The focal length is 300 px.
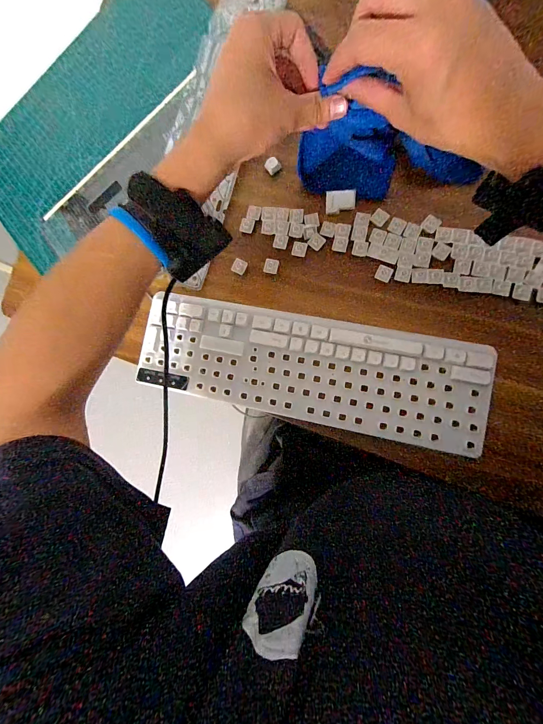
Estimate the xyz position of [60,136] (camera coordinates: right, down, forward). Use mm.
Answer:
(-315, -336, 443)

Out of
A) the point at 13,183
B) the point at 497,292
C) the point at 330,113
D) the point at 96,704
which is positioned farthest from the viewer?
the point at 13,183

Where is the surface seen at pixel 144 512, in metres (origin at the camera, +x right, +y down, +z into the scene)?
(-0.114, 0.136, 0.268)

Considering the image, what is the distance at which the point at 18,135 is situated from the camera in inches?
17.52

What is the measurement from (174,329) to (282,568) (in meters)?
0.29

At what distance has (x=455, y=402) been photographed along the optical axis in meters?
0.33

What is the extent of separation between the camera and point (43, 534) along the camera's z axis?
0.19 metres

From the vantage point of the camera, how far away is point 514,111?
0.21 meters

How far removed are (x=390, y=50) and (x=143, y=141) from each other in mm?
353

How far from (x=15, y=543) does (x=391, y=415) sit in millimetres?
337

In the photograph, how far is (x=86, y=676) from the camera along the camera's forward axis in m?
0.19

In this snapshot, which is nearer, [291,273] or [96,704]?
[96,704]

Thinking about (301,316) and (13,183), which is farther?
(13,183)

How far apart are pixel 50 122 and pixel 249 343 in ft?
1.50

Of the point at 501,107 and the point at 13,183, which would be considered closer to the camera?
the point at 501,107

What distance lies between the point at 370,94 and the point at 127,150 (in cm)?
34.2

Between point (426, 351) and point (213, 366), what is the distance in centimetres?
25.5

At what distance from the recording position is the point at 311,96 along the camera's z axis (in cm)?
25.5

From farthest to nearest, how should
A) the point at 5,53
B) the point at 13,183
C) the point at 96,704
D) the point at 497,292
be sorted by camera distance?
the point at 5,53
the point at 13,183
the point at 497,292
the point at 96,704

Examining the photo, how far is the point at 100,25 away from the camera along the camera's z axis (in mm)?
442

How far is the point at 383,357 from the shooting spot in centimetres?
34.5

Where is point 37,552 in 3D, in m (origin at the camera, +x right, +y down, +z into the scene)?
(-0.144, 0.117, 0.183)

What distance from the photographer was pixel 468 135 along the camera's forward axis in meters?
0.22
